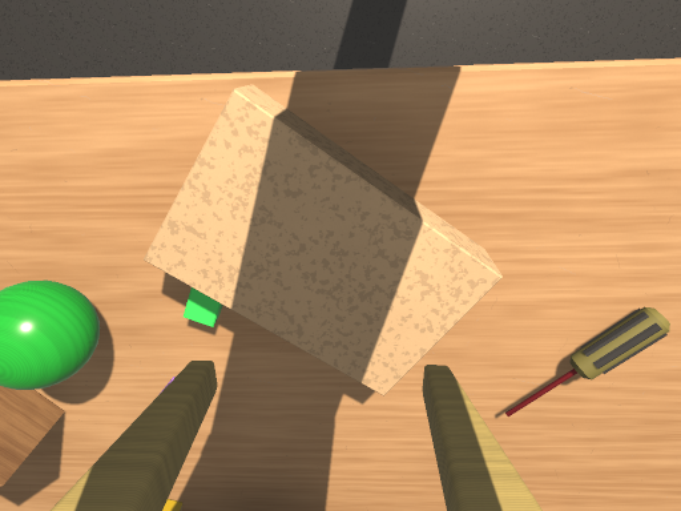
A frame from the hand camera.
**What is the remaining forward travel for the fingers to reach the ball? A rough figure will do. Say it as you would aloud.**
sixty-nine millimetres

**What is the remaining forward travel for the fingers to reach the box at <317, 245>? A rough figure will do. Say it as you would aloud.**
seventy-nine millimetres

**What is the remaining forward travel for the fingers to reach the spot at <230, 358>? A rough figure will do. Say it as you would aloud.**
one hundred sixteen millimetres

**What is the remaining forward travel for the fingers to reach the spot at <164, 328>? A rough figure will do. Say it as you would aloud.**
one hundred fifteen millimetres

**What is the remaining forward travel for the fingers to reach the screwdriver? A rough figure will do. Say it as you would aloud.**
one hundred millimetres

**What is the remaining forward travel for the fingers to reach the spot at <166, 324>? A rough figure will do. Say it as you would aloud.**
one hundred fifteen millimetres

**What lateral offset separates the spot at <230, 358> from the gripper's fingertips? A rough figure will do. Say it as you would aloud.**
left sixty-seven millimetres

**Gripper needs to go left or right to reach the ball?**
left

